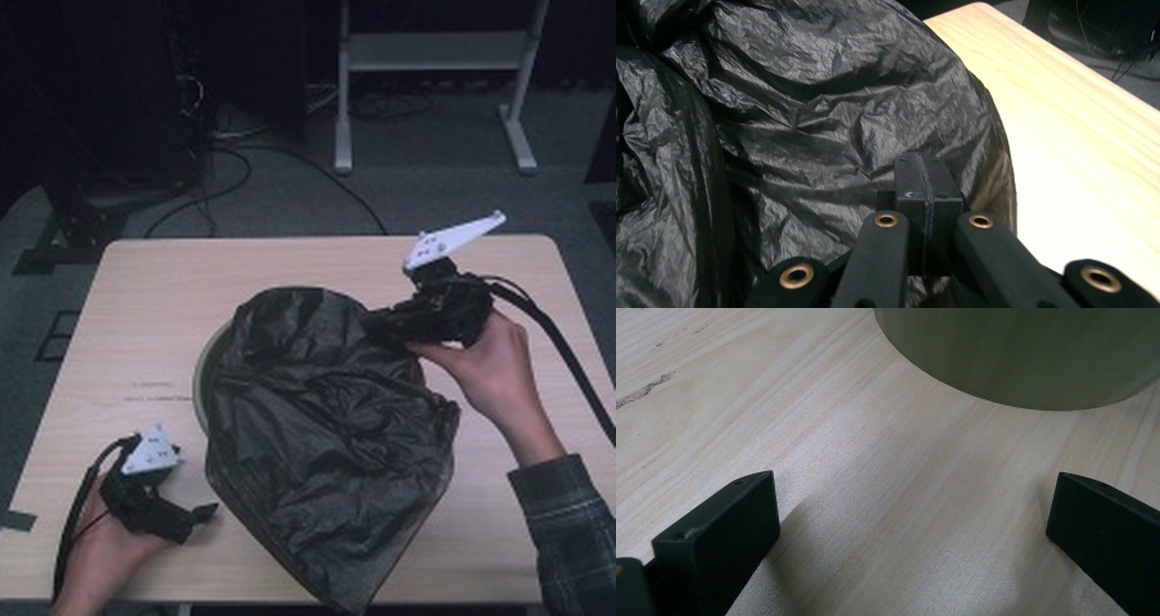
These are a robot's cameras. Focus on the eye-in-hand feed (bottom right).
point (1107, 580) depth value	2.7 inches.
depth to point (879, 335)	5.6 inches.
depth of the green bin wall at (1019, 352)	3.9 inches.
